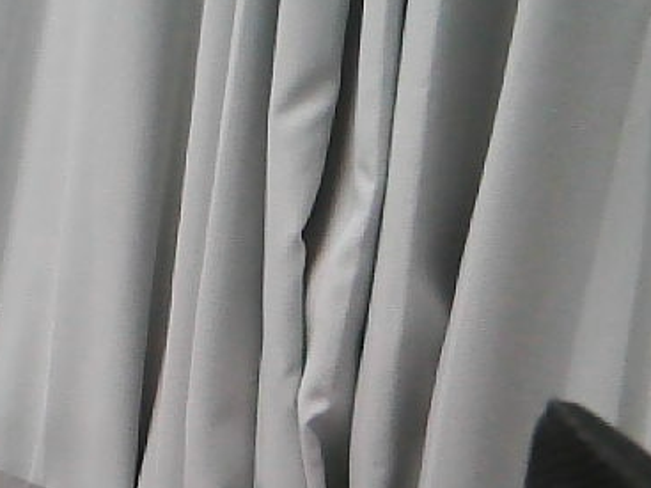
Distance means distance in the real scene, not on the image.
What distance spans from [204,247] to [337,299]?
0.388 ft

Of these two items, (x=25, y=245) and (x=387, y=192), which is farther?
(x=25, y=245)

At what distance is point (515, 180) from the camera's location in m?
0.57

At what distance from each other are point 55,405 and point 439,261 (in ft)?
1.19

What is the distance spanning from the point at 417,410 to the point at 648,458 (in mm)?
507

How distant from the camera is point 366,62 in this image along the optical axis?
1.975ft

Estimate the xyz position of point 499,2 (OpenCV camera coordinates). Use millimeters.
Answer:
(116, -162, 591)

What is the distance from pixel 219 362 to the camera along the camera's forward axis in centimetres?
65.0

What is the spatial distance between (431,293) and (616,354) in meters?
0.12

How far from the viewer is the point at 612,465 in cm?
9.8

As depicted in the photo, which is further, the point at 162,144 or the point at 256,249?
the point at 162,144

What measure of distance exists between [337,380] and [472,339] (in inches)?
3.79

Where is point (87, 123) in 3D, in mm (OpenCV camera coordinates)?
(-196, -100, 705)

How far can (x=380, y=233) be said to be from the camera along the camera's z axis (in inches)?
23.35

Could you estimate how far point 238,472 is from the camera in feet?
2.19

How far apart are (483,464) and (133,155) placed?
35.8cm

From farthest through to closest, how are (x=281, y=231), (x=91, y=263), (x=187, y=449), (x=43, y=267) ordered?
1. (x=43, y=267)
2. (x=91, y=263)
3. (x=187, y=449)
4. (x=281, y=231)

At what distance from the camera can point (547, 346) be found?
0.58 meters

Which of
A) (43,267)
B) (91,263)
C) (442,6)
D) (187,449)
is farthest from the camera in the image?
(43,267)

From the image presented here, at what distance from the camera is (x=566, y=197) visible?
22.70 inches

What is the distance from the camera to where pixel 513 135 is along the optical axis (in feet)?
1.85

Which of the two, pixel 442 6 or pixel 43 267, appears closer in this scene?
pixel 442 6

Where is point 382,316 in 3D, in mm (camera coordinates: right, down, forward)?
(38, 49, 591)
